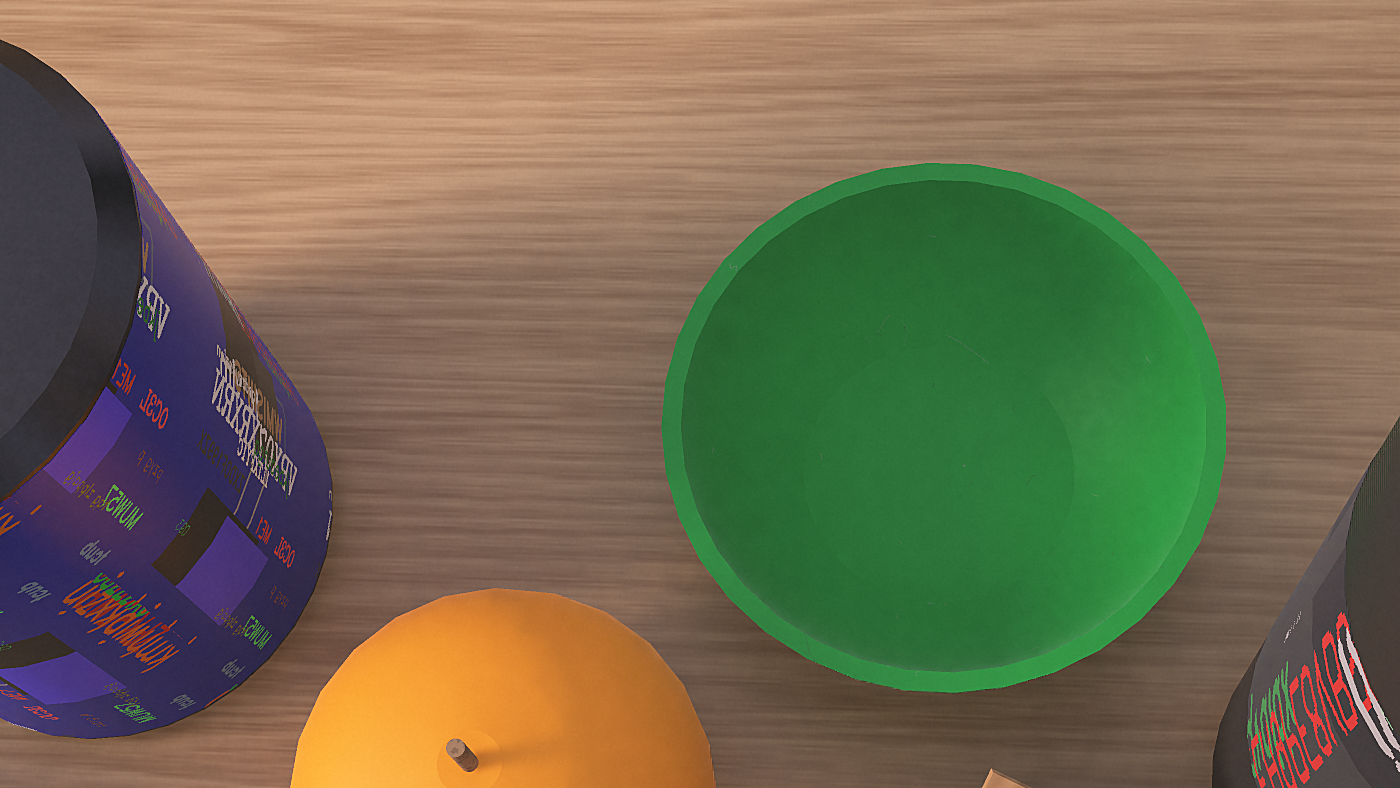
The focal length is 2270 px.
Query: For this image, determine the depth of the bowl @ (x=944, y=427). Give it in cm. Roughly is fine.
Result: 37cm
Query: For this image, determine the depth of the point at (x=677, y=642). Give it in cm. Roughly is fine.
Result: 37cm
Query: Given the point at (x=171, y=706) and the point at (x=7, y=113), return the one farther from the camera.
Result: the point at (x=171, y=706)
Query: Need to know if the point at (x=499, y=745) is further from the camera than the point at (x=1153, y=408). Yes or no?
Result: no
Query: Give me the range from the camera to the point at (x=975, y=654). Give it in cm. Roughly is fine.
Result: 35cm
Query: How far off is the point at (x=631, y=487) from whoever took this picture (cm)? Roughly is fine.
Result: 38cm
